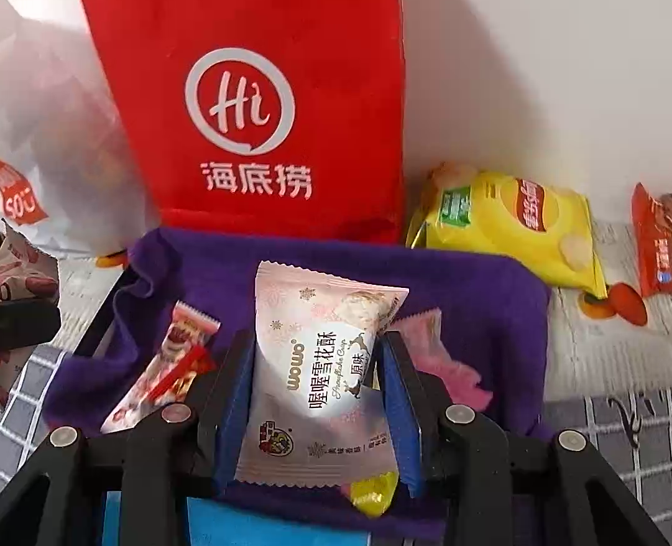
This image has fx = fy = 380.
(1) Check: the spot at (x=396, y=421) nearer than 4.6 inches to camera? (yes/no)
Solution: Yes
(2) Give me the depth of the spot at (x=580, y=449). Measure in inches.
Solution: The depth is 2.5 inches.
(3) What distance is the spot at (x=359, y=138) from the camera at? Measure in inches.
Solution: Maybe 9.5 inches.
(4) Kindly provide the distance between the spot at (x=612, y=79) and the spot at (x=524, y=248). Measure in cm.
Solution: It comes to 19.1 centimetres.
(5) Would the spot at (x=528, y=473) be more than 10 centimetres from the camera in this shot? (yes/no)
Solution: No
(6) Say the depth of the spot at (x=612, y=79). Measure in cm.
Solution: Around 25.4 centimetres.
